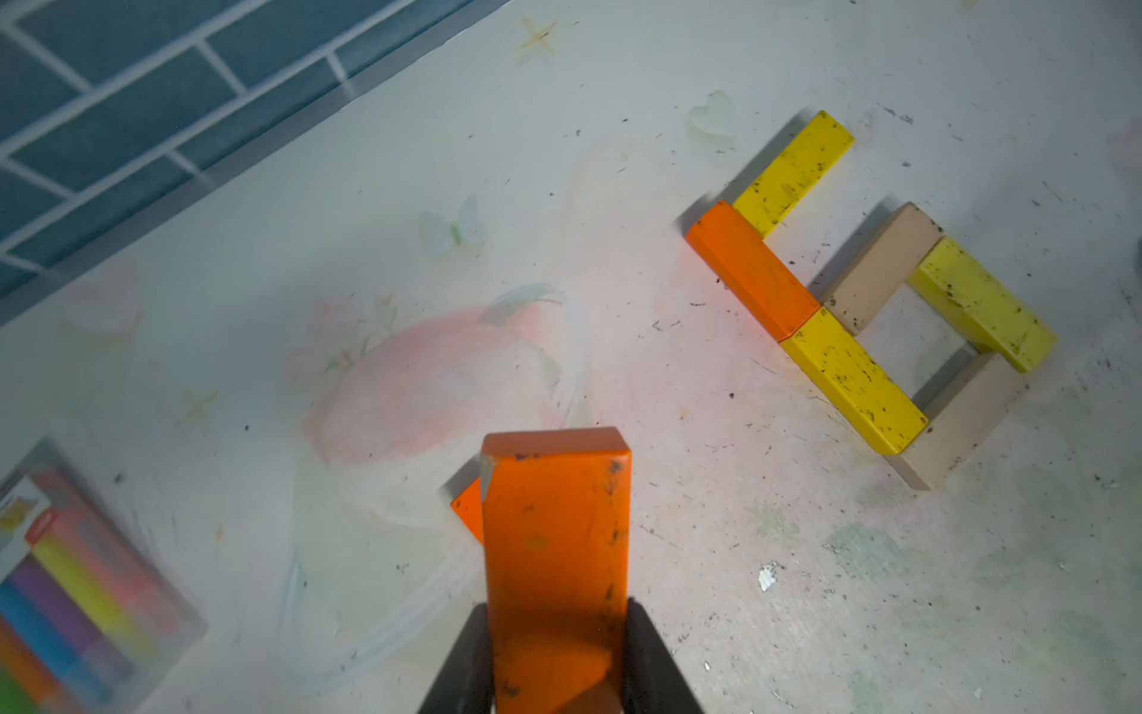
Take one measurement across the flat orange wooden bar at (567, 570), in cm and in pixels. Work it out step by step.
True size: about 2.8 cm
Opposite edges: (486, 570), (628, 570)
Size in the image = 628 - 486 = 142 px
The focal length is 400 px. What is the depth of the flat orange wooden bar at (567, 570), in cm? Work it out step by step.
Distance from the camera = focal length * true size / size in the image = 400 * 2.8 / 142 = 7.9 cm
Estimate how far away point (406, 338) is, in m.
0.256
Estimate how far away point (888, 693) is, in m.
0.235
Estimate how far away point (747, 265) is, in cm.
24.7
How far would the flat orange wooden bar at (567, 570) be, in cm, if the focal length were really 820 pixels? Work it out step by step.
Distance from the camera = focal length * true size / size in the image = 820 * 2.8 / 142 = 16.2 cm
